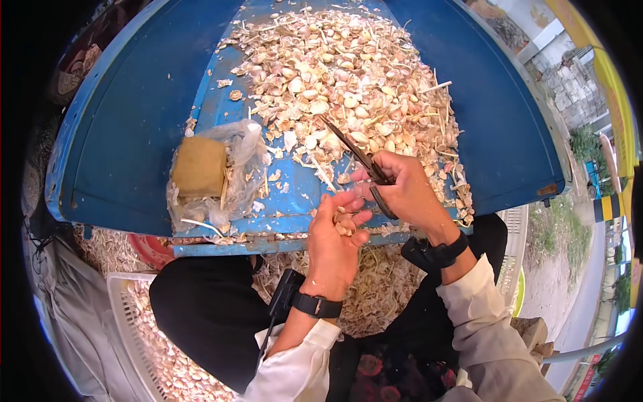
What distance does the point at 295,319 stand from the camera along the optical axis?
0.214 m

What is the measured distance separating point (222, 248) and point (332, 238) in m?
0.185

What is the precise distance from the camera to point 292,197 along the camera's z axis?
328 millimetres

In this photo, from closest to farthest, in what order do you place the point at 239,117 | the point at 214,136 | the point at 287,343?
the point at 287,343 → the point at 214,136 → the point at 239,117

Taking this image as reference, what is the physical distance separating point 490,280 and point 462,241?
0.309ft

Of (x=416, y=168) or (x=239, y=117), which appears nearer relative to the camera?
(x=416, y=168)

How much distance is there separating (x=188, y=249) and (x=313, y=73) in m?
0.417

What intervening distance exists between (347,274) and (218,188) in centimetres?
22.3

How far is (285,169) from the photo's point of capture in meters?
0.336

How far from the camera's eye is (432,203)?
23.1cm

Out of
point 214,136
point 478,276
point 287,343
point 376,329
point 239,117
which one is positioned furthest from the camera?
point 376,329

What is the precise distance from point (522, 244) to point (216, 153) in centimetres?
102.5

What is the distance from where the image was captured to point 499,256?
0.347m

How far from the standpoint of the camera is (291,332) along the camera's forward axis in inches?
8.23

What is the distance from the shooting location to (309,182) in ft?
1.102

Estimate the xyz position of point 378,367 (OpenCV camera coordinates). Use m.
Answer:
(0.076, 0.274, 0.280)

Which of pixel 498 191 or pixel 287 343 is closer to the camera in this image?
pixel 287 343

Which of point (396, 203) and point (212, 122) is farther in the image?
point (212, 122)

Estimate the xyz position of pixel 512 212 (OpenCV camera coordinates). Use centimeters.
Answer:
(78.6, 0.2, 66.2)

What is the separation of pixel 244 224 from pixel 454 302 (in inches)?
13.73

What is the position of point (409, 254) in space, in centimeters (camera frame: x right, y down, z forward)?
(11.4, 6.6, 29.6)

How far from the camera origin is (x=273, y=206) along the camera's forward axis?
12.50 inches

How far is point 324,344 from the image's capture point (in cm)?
20.9
